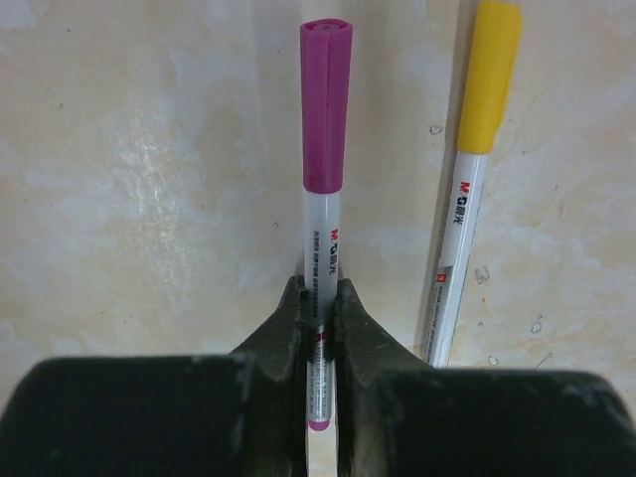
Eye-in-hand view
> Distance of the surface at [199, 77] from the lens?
4.7 inches
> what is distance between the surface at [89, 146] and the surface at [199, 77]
1.8 inches
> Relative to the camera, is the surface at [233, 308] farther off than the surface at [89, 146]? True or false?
true
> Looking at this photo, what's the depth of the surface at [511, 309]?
6.3 inches
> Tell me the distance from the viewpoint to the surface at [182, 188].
5.3 inches
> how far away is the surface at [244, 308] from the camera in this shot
6.2 inches
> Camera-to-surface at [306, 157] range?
3.9 inches
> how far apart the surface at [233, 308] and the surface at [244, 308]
0.2 inches
